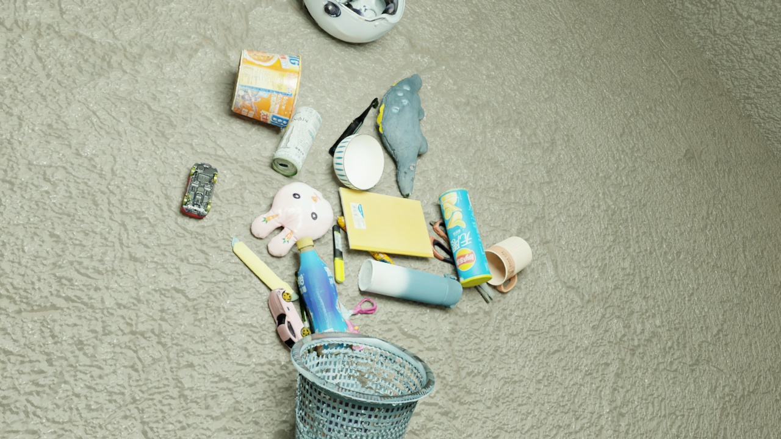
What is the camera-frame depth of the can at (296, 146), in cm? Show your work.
Edges: (312, 108), (282, 174)
Physical size across the line of sight ≈ 14.8 cm
Size in pixels = √((312 - 282)² + (174 - 108)²) = 72 px
Focal length ≈ 560 px
Distance from the camera = focal length × physical size / size in pixels = 560 × 14.8 / 72 = 115.1 cm
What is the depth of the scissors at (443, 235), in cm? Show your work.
Edges: (430, 221), (487, 303)
Physical size across the line of sight ≈ 22.3 cm
Size in pixels = √((487 - 430)² + (303 - 221)²) = 100 px
Distance from the camera = focal length × physical size / size in pixels = 560 × 22.3 / 100 = 124.9 cm
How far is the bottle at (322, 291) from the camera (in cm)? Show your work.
Edges: (302, 237), (330, 332)
Physical size across the line of sight ≈ 17.8 cm
Size in pixels = √((330 - 302)² + (332 - 237)²) = 99 px
Distance from the camera = focal length × physical size / size in pixels = 560 × 17.8 / 99 = 100.7 cm
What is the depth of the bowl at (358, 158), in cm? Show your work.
Edges: (358, 133), (358, 190)
Physical size across the line of sight ≈ 11.8 cm
Size in pixels = 190 - 133 = 57 px
Distance from the camera = focal length × physical size / size in pixels = 560 × 11.8 / 57 = 115.9 cm
